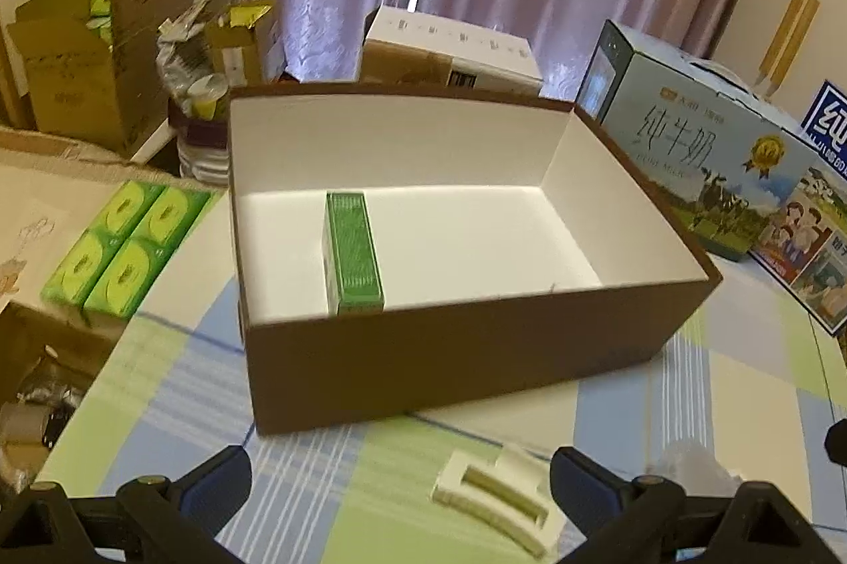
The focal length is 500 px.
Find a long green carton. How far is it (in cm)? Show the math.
Pixel: (353, 262)
Endpoints: (329, 255), (374, 249)
Apparent size = sqrt((374 - 329)^2 + (255 - 249)^2) = 45 px
Actual size: about 3.2 cm
Depth = focal length * actual size / apparent size = 500 * 3.2 / 45 = 35.6 cm
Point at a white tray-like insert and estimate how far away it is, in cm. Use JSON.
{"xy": [499, 499], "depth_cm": 30.4}
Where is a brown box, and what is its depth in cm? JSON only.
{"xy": [469, 369], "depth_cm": 31.3}
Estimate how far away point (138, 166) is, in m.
0.853
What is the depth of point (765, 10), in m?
0.741
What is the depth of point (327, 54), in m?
1.389
